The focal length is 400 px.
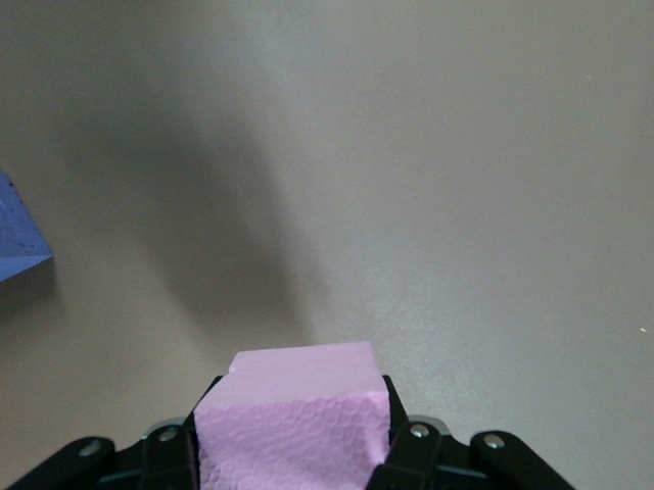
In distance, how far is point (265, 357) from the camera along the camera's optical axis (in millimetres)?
166

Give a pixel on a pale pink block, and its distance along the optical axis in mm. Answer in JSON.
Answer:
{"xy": [296, 414], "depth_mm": 119}

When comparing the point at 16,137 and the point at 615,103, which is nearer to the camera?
the point at 16,137

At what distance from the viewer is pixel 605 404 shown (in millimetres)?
296

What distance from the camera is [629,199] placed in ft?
0.957

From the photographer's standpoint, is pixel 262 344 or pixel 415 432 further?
pixel 262 344

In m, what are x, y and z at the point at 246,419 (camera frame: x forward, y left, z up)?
(0.118, 0.025, -0.052)

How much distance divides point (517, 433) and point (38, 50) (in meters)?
0.427

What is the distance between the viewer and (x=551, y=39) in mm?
283

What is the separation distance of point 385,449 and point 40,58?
0.310 metres

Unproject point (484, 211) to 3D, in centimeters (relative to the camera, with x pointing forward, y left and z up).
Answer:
(28.3, -11.2, 2.5)

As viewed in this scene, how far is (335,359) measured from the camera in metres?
0.158

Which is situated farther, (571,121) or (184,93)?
(571,121)

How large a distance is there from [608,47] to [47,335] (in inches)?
17.49

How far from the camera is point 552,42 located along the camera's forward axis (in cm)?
28.3

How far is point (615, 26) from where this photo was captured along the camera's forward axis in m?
0.286

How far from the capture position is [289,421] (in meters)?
0.119

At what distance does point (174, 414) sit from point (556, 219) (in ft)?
1.002
